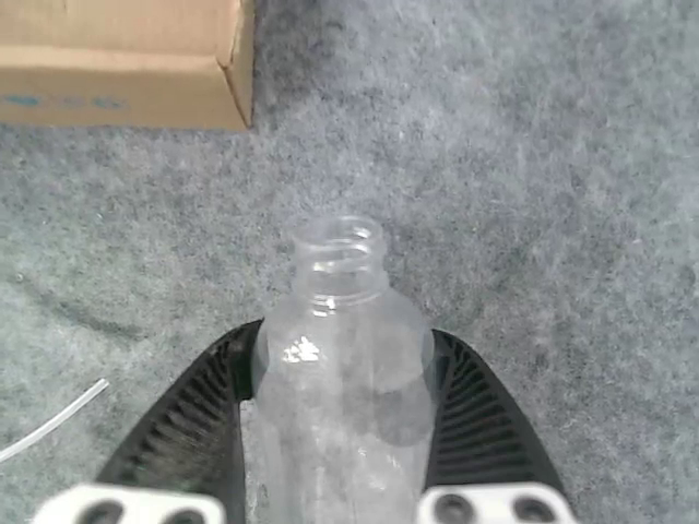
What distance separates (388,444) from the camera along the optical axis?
0.128m

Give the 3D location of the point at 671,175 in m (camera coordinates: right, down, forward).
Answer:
(0.126, -0.036, 0.201)

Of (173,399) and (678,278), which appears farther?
(678,278)

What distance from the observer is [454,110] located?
0.193 metres

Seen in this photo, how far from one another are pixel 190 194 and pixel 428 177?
0.090 meters

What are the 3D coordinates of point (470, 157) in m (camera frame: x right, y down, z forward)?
(0.043, -0.041, 0.193)

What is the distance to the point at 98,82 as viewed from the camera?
5.25 inches

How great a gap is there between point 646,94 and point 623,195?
43 millimetres

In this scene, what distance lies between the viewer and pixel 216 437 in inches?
3.65

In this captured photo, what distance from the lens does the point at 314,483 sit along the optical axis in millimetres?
130

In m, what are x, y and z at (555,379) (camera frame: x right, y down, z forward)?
(0.076, 0.045, 0.192)

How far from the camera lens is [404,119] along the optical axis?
0.191 meters

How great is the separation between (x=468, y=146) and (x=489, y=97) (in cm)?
2.2

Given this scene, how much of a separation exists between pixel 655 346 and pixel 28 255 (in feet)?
0.784

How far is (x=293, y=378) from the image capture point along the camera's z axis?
123 millimetres

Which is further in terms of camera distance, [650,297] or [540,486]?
[650,297]

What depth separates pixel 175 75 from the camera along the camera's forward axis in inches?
5.05

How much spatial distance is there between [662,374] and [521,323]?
6.1 cm

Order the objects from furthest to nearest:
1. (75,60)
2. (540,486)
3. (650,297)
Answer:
(650,297) → (75,60) → (540,486)

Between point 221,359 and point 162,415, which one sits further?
point 221,359

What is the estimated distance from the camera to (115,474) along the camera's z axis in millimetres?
79

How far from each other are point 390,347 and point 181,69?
0.291ft

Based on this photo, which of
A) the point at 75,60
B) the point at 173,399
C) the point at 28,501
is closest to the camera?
the point at 173,399
